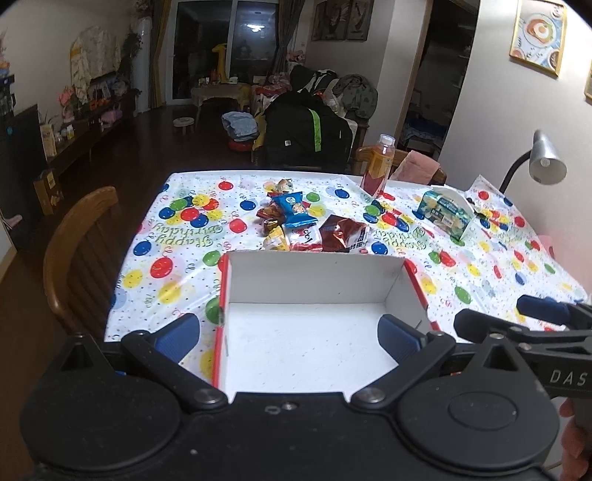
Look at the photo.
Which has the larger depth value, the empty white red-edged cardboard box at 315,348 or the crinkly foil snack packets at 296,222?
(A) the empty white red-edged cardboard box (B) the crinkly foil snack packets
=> B
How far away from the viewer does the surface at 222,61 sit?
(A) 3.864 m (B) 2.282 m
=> A
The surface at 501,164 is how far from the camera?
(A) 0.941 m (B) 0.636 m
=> A
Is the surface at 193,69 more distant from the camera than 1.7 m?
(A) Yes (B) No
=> A
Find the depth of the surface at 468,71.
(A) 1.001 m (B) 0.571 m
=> A
